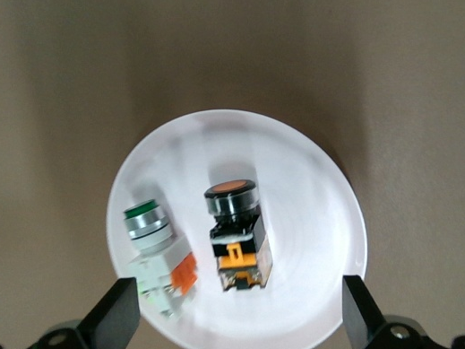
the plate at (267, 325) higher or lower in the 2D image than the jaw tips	lower
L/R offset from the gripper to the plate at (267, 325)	15 mm to the right
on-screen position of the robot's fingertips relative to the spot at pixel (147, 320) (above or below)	above
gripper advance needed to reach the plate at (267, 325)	84 mm
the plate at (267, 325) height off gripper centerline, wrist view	76 mm down
